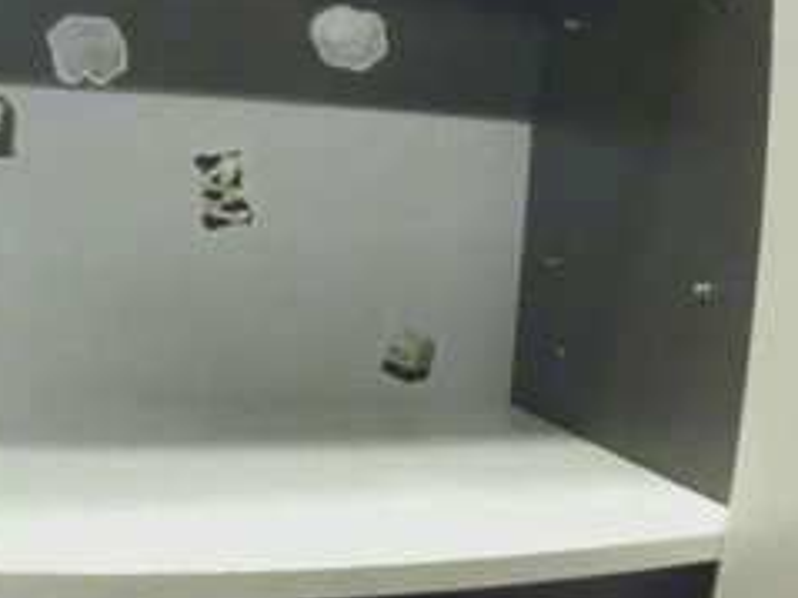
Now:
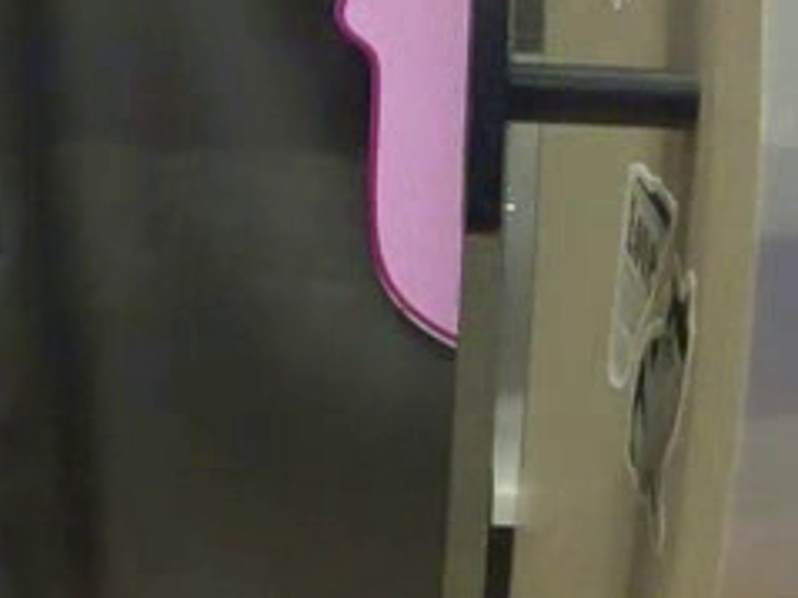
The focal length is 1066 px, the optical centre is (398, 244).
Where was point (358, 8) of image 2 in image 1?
out of view
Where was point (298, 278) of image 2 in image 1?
out of view
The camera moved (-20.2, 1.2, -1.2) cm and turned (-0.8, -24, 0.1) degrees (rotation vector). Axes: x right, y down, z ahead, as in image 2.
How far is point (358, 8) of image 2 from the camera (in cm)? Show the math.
In image 1: out of view, so can't triangulate
Estimated depth ~ 71.2 cm
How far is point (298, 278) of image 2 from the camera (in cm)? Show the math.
In image 1: out of view, so can't triangulate
Estimated depth ~ 73.8 cm
